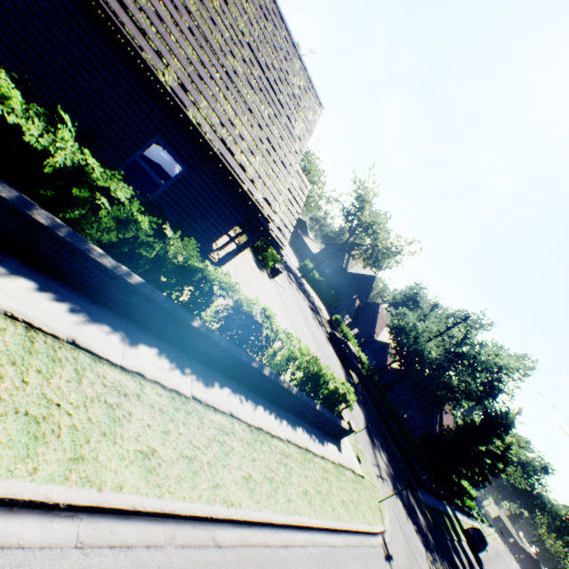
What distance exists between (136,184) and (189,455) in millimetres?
9714

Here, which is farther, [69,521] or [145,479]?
[145,479]

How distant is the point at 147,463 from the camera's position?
4.43 m

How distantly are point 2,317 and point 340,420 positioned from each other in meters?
11.8

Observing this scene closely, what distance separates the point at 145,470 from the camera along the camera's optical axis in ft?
14.2

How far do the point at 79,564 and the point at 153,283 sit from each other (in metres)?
5.75

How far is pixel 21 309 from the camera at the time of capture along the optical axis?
13.8ft

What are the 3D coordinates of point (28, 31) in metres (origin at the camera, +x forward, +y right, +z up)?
(5.38, -4.83, 4.78)

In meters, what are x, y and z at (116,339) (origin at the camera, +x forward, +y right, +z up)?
(5.38, -3.19, -1.03)

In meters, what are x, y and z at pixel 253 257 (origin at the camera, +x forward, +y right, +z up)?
(21.84, -2.36, 2.08)

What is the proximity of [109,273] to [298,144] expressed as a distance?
7927 mm

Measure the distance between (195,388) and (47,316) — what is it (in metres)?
3.24

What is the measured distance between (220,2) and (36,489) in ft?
35.8

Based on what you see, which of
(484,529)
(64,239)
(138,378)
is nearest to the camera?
(64,239)

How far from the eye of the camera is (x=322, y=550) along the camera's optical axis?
717cm

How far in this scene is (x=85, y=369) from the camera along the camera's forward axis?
449 centimetres

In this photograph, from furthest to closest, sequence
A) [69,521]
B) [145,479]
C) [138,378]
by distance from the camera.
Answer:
1. [138,378]
2. [145,479]
3. [69,521]

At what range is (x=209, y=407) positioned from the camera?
6520 mm

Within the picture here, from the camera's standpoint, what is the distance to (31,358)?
3.90 m

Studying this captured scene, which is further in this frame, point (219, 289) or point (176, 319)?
point (219, 289)

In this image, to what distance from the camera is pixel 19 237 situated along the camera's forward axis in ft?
15.3

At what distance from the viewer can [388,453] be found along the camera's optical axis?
21.5 meters

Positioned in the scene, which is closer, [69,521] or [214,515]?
[69,521]
